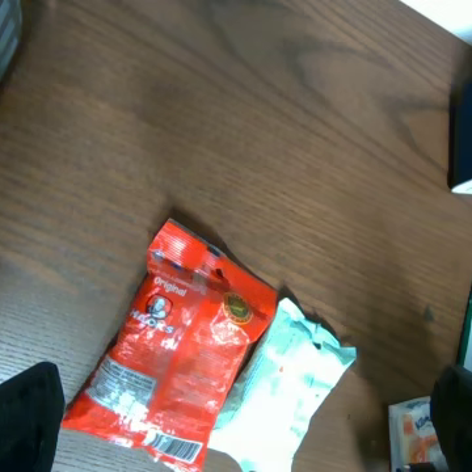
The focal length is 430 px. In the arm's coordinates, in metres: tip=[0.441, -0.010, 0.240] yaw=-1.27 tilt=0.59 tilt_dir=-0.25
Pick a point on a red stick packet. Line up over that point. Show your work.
Red stick packet: at (150, 404)
Where the gripper would land: (139, 295)
Offset right in the picture ≈ 0.008 m
Offset up in the picture ≈ -0.076 m
Picture right, in the arm's axes = (cos(yaw), sin(yaw)) = (cos(-1.27), sin(-1.27)) = (0.296, -0.955)
Picture up, in the arm's axes = (-sin(yaw), cos(yaw)) = (0.955, 0.296)
Move = offset right · picture right + offset up · picture up = 0.008 · (0.296, -0.955) + (-0.076) · (0.955, 0.296) = (-0.070, -0.030) m
Goal = tip + move = (0.441, -0.010) + (-0.070, -0.030) = (0.371, -0.040) m
Distance to move = √((-0.070)² + (-0.030)²) = 0.076 m
Lined up already (within 0.02 m)? 0.076 ≥ 0.02, so no
